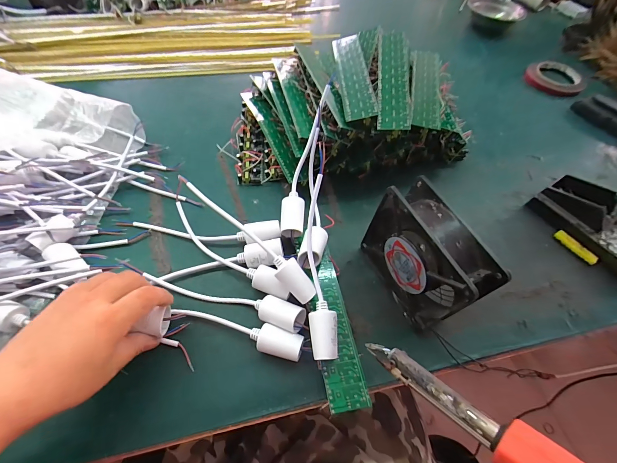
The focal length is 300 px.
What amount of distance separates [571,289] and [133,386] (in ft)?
1.638

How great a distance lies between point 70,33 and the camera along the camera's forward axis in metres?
0.551

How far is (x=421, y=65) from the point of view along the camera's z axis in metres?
0.465

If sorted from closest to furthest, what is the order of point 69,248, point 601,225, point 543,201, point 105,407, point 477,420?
1. point 477,420
2. point 105,407
3. point 69,248
4. point 601,225
5. point 543,201

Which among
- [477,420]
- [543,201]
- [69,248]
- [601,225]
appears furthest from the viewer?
[543,201]

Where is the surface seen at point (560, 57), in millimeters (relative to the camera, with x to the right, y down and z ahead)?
(585, -406, 723)

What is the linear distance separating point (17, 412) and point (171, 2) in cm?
76.7

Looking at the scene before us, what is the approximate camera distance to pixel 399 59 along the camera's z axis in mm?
405

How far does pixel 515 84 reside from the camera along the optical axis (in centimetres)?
61.9

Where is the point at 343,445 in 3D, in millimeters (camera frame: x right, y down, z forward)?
(45, 281, 386)

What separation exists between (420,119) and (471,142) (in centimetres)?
18.8

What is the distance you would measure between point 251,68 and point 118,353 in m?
0.533

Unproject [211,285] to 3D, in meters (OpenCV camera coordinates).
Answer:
(-0.113, 0.063, 0.338)

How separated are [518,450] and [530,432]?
1.5 cm

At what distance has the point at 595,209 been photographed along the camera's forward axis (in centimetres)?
38.2

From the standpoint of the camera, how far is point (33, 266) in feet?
0.994

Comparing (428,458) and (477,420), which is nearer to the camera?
(477,420)

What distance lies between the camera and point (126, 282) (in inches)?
10.13

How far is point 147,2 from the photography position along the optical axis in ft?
2.001

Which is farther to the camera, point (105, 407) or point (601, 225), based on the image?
point (601, 225)

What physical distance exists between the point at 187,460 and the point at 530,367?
119.5cm

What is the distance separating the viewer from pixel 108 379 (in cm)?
23.5

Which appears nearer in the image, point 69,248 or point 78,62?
point 69,248
